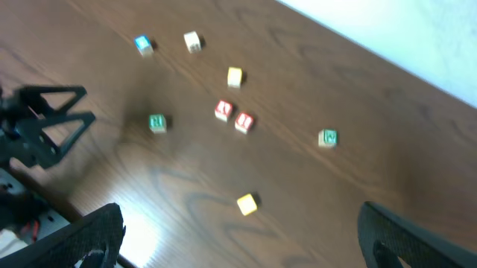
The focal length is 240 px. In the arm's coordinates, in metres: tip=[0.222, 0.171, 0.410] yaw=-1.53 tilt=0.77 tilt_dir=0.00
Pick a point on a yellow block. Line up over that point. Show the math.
Yellow block: pixel (247, 205)
Where the gripper would land: (230, 218)
Offset right in the picture ≈ 0.033 m
Offset up in the picture ≈ 0.025 m
Picture right, in the arm's axes = (cos(yaw), sin(yaw)) = (cos(-1.53), sin(-1.53)) = (0.041, -0.999)
Picture up, in the arm's axes = (-sin(yaw), cos(yaw)) = (0.999, 0.041)
Move = offset right * picture right + offset up * picture up = 0.033 * (0.041, -0.999) + 0.025 * (0.999, 0.041) = (0.026, -0.032) m
New position = tip + move = (0.222, 0.171) + (0.026, -0.032) = (0.248, 0.139) m
Distance to move = sqrt(0.026^2 + (-0.032)^2) = 0.041 m
Lined up before the move (within 0.02 m)? 0.041 >= 0.02, so no
